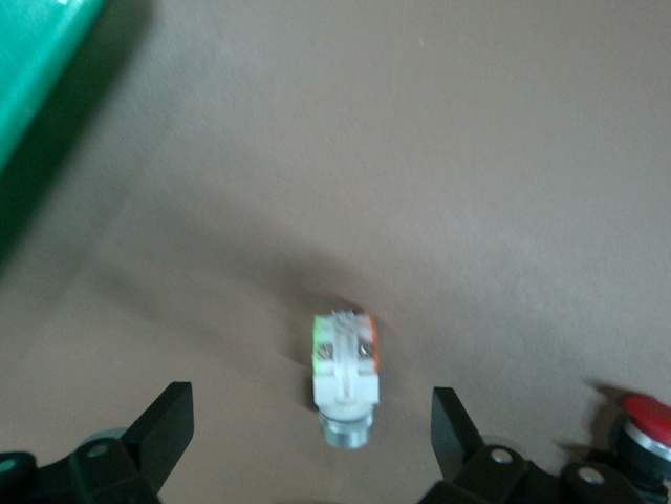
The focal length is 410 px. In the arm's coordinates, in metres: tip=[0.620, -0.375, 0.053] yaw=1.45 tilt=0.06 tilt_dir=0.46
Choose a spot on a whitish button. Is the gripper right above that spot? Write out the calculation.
Whitish button: pixel (345, 374)
Spot straight below the gripper: (314, 384)
Gap right in the image ≈ 0.015 m
Gap up in the image ≈ 0.005 m
Image right, in the arm's axes = (cos(yaw), sin(yaw)) = (cos(1.45), sin(1.45)) = (0.121, 0.993)
Image up, in the arm's axes = (-sin(yaw), cos(yaw)) = (-0.993, 0.121)
Move = gap right * image right + gap up * image up = 0.015 * (0.121, 0.993) + 0.005 * (-0.993, 0.121) = (-0.003, 0.015) m
New position = tip + move = (0.620, -0.375) + (-0.003, 0.015) = (0.617, -0.360) m
Length of the move = sqrt((-0.003)^2 + 0.015^2) = 0.015 m
Lined up (within 0.02 m)? 0.015 < 0.02, so yes
